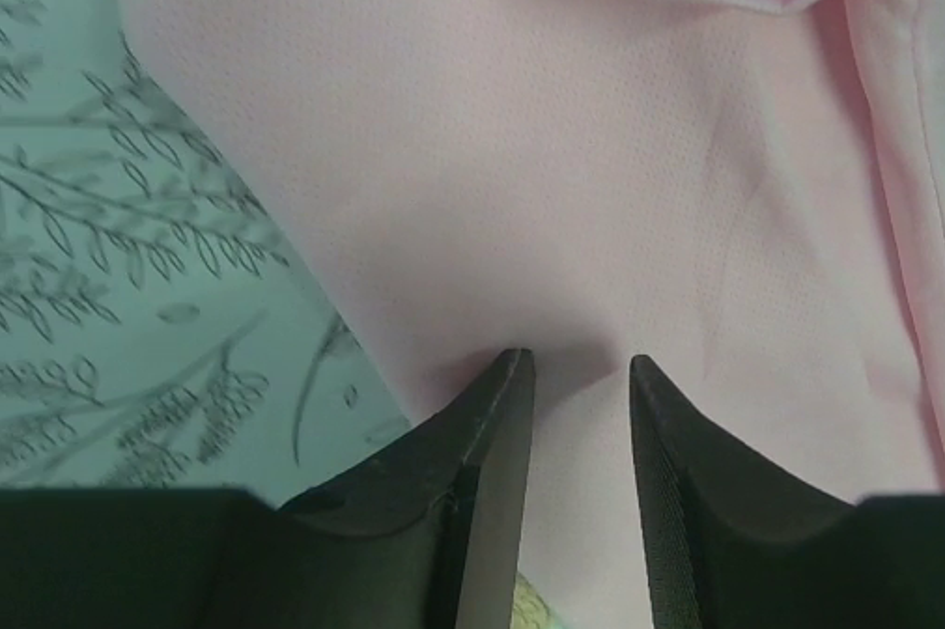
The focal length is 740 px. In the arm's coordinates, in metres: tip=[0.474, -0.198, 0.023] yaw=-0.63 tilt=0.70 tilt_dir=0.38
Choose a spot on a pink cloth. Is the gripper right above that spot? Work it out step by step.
Pink cloth: pixel (613, 161)
Where the gripper would land: (563, 356)
Offset right in the picture ≈ 0.011 m
Offset up in the picture ≈ 0.040 m
Picture right, in the arm's axes = (cos(yaw), sin(yaw)) = (cos(-0.63), sin(-0.63)) = (0.808, -0.589)
Picture up, in the arm's axes = (-sin(yaw), cos(yaw)) = (0.589, 0.808)
Move = offset right × picture right + offset up × picture up = 0.011 × (0.808, -0.589) + 0.040 × (0.589, 0.808) = (0.032, 0.026) m
New position = tip + move = (0.474, -0.198) + (0.032, 0.026) = (0.506, -0.172) m
Length of the move = √(0.032² + 0.026²) = 0.041 m
Lined up (within 0.02 m)? 0.041 ≥ 0.02, so no
